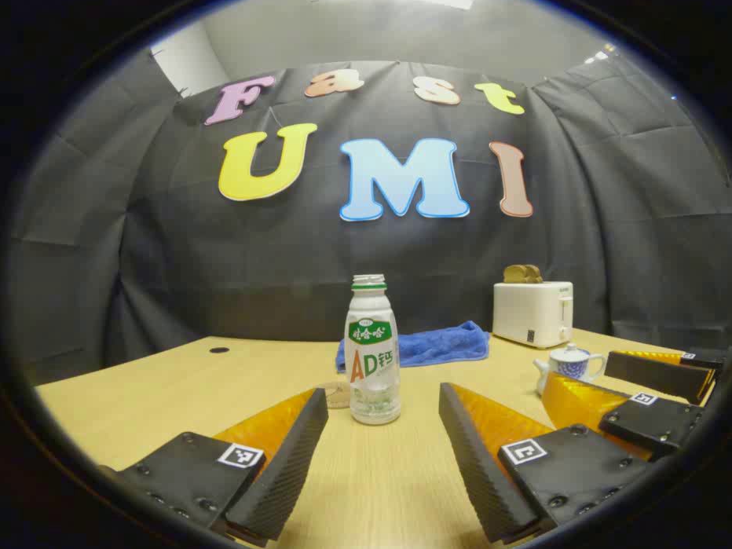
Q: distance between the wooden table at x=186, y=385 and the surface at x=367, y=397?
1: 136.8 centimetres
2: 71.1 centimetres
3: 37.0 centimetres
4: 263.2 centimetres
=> 3
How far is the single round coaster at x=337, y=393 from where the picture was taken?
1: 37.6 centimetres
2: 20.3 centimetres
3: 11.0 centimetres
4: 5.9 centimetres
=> 1
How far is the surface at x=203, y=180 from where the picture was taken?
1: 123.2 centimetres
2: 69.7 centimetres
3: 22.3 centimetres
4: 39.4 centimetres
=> 2
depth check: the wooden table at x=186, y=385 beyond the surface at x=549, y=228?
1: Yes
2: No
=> 2
